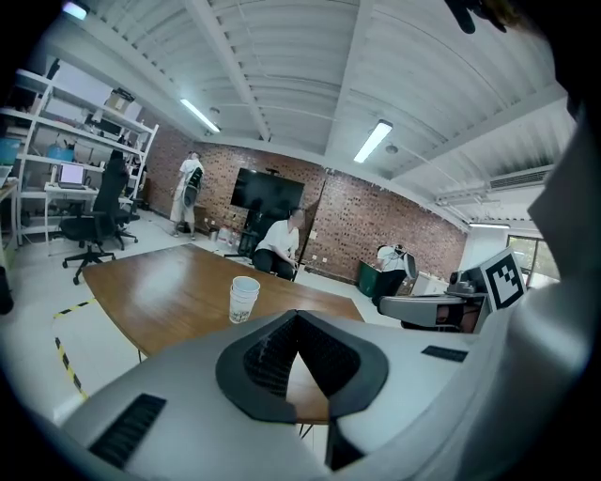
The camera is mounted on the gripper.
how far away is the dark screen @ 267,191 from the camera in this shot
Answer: 2.38 m
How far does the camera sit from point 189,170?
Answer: 2.35 m
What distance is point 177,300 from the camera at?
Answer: 0.33 m
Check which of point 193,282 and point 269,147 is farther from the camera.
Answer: point 269,147
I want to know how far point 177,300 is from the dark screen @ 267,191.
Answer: 2.28 m
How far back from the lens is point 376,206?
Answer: 3.08 m
